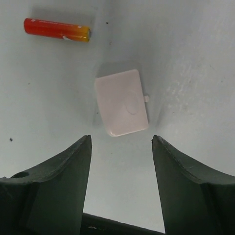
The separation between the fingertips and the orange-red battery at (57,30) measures 9 cm.
